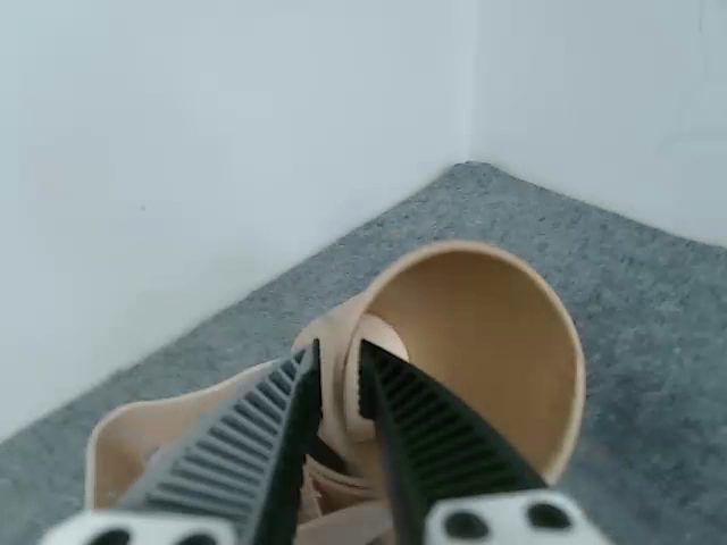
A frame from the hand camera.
Operator: How far does the camera sit from the surface at (569, 22)?
Robot: 50.1 cm
Operator: How far is the surface at (677, 127) from the surface at (76, 392)?
Robot: 57.5 cm
Operator: Estimate how far from the lens the surface at (76, 392) is.
Robot: 41.3 cm
Operator: does the camera sit more than 60 cm from the surface at (671, 332)
(yes/no)
Robot: No
Operator: What is the depth value of the surface at (677, 127)?
Robot: 47.9 cm
Operator: Okay, the surface at (548, 502) versus the surface at (719, 338): which one's closer to the camera?
Robot: The surface at (548, 502)
Operator: distance from camera to the surface at (627, 455)?
Robot: 34.7 cm
